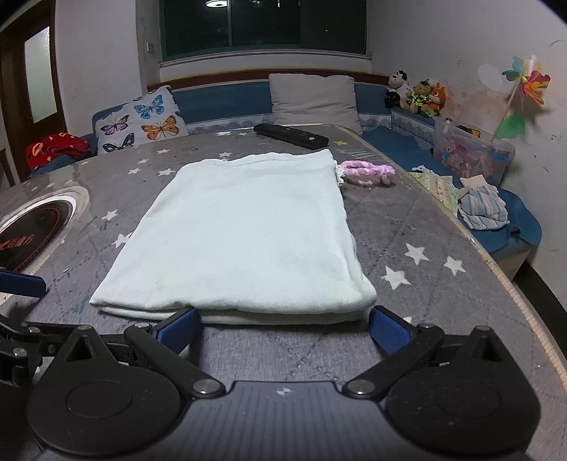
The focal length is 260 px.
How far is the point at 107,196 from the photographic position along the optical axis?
306mm

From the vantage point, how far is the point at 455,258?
198 millimetres

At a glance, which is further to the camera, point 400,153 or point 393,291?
point 400,153

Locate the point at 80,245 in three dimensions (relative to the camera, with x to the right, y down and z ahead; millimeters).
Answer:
(-220, -1, 220)

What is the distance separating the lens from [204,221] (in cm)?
18.5

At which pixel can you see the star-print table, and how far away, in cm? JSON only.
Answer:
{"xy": [442, 227], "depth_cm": 23.4}

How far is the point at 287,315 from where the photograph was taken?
138mm

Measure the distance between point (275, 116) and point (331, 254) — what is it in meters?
1.720

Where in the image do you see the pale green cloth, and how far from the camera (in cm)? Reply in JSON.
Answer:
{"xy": [241, 231], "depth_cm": 17.0}

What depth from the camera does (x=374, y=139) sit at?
154.4 cm

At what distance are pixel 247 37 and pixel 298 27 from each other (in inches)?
20.15

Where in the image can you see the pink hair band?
[368,172]

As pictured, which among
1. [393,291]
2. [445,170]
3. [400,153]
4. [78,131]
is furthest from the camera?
[78,131]

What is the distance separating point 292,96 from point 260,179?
1615 millimetres

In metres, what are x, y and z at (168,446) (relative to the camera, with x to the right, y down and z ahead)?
(-0.023, 0.040, 0.038)

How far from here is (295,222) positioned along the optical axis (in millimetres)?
167

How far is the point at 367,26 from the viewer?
76.11 inches

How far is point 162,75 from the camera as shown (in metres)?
1.906

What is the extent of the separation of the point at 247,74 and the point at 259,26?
0.791 meters

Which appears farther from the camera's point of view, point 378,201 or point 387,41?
point 387,41
